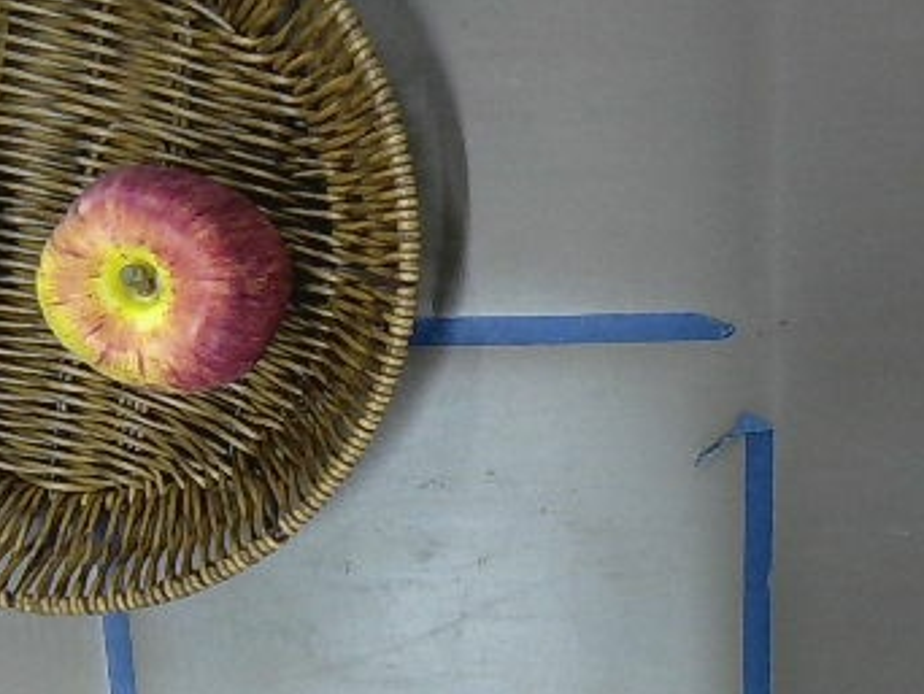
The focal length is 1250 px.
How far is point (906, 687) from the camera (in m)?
0.46
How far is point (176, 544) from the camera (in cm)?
43.2
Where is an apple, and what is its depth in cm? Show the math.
Position in the image: (166, 276)
Endpoints: (117, 376), (213, 182)
Span in the image = √((213 - 117)² + (376 - 182)²) = 216 px
Actual span ≈ 6.5 cm
Depth = focal length · actual span / span in the image = 1250 · 6.5 / 216 = 37.6 cm
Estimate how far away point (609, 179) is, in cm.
42.3
